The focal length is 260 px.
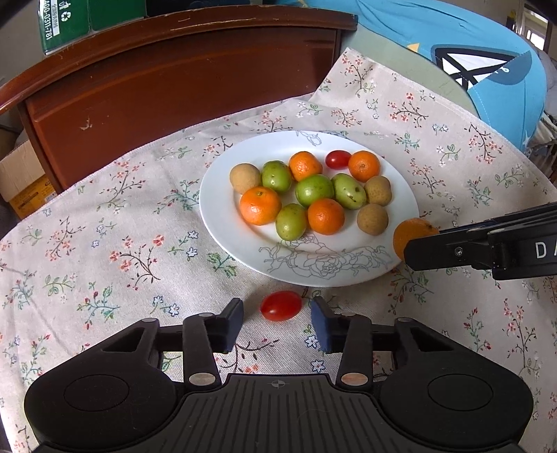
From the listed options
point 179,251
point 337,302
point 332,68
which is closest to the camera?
point 337,302

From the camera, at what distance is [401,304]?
0.177 meters

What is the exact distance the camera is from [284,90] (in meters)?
0.342

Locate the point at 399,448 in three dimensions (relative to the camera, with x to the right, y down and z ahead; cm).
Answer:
(2.4, 4.1, 3.5)

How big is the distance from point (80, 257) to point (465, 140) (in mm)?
452

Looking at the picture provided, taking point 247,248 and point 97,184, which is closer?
point 247,248

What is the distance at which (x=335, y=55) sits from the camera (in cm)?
33.6

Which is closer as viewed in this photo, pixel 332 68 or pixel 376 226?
pixel 376 226

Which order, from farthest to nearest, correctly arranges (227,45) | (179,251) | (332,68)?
(332,68) > (227,45) > (179,251)

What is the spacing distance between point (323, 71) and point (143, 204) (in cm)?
33.5

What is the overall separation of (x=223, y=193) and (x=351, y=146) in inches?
6.34

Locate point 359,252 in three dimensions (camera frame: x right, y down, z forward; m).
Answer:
(0.062, 0.009, 0.194)

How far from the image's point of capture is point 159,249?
0.643ft

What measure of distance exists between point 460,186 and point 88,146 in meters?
0.460

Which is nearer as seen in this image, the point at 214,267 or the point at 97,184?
the point at 214,267

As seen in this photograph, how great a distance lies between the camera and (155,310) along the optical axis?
16.7 cm

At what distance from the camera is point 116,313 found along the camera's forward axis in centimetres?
16.2

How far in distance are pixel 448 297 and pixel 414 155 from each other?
21.2 cm

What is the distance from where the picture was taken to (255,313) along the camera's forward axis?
16.9 cm

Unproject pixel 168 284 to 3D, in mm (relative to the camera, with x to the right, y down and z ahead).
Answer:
(-82, 33, 179)

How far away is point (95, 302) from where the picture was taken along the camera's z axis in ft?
0.540

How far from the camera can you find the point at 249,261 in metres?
0.179

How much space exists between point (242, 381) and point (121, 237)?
20.1cm
